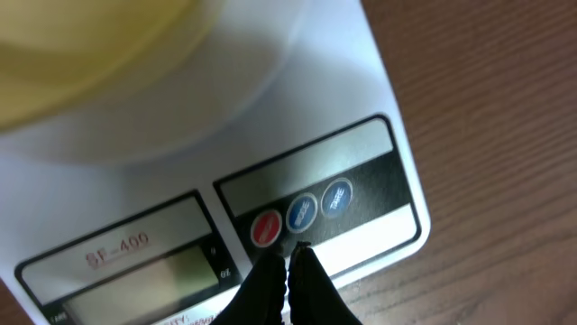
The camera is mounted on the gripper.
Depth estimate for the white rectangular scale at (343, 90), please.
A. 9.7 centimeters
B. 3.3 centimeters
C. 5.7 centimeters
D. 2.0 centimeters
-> A
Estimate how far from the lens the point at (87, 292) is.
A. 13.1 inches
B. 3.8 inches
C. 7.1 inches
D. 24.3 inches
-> B
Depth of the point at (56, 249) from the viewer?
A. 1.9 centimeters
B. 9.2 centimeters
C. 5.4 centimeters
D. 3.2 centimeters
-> B
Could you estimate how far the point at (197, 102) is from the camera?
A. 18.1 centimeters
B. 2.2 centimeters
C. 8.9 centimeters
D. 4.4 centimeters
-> C
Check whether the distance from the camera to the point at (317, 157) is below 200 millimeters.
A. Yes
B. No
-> A
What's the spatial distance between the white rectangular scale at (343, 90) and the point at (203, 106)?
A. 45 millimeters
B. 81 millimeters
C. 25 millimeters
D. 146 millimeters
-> A
